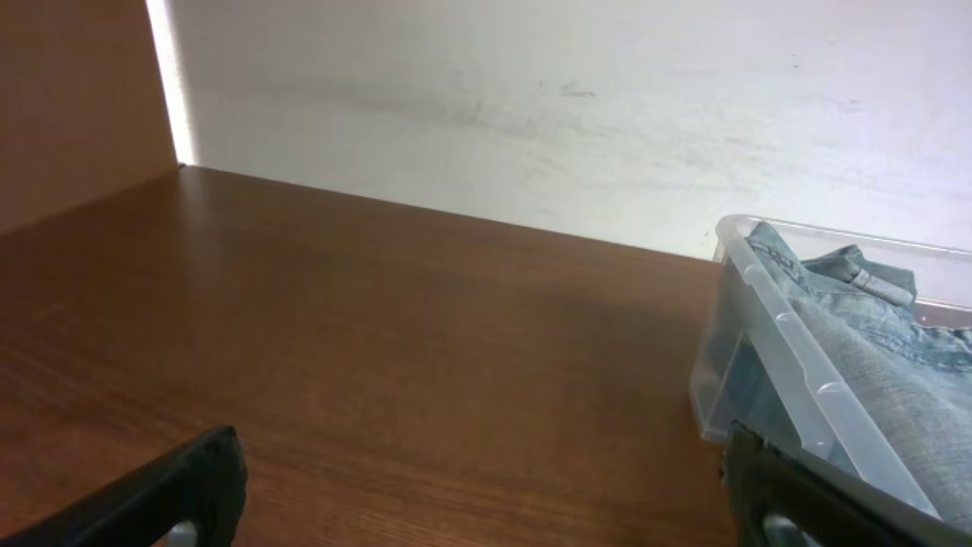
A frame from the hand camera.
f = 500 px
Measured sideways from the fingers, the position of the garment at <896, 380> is 177 mm right.
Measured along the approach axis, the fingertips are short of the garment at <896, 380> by 98 mm.
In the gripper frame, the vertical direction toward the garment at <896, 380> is down.
